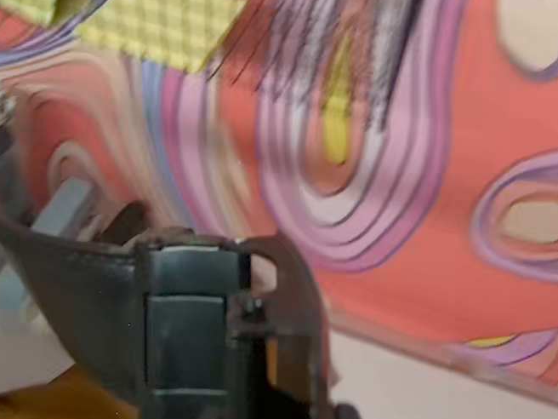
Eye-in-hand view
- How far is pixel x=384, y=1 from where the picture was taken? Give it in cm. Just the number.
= 45.2
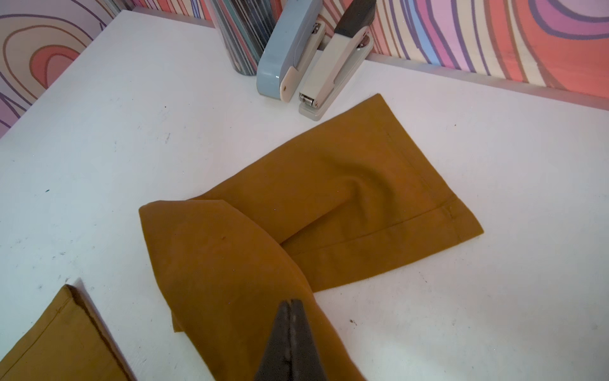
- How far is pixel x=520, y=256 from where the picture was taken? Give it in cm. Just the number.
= 19.7
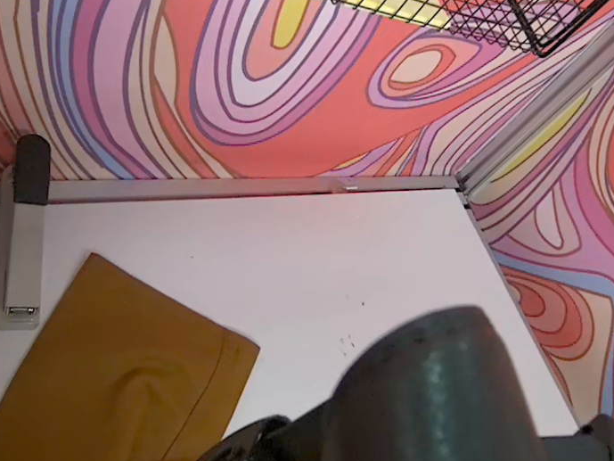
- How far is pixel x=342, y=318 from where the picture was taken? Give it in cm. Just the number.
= 68.5
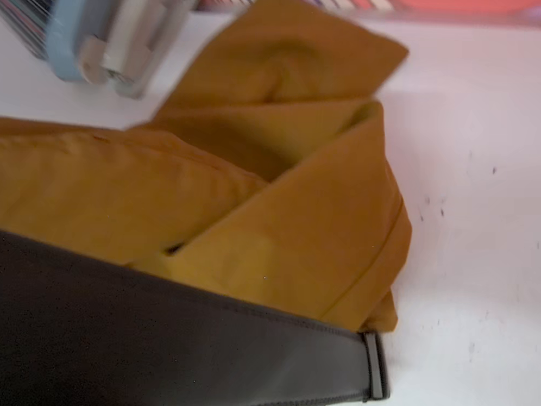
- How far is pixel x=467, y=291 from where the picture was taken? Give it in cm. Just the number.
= 26.3
